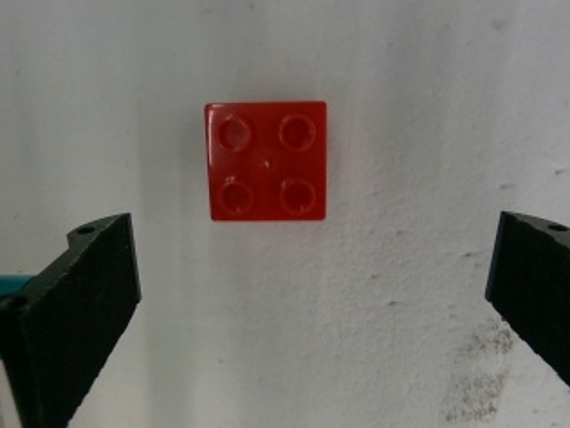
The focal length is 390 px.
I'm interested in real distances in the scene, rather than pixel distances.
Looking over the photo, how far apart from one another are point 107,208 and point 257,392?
0.099 m

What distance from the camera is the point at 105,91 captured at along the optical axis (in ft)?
0.450

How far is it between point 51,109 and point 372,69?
116 millimetres

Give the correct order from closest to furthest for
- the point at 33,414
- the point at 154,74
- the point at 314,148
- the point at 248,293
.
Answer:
the point at 33,414
the point at 314,148
the point at 154,74
the point at 248,293

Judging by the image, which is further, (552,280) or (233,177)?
(233,177)

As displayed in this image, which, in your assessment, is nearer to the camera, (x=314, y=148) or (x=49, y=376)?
(x=49, y=376)

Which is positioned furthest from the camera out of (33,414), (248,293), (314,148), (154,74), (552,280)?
(248,293)

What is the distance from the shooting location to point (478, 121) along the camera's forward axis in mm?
142

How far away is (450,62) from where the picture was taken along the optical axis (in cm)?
13.7

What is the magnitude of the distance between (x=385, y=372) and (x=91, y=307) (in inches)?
5.12

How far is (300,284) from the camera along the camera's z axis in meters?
0.156

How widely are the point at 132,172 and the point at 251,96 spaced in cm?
5.2

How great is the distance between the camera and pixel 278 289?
0.513 feet

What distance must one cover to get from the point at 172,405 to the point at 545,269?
0.153m

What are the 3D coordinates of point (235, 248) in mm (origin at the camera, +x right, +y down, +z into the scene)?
(-19, 13, 152)

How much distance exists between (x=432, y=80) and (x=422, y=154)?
26 millimetres

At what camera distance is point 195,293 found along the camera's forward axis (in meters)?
0.157

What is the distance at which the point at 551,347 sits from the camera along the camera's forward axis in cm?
8.2

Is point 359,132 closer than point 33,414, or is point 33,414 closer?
point 33,414

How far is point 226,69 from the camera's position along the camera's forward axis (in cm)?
13.6

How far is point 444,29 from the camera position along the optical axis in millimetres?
135

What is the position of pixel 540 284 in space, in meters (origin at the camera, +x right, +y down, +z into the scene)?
(0.054, 0.015, 0.085)

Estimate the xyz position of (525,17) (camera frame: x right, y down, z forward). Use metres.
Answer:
(0.081, -0.066, 0.134)
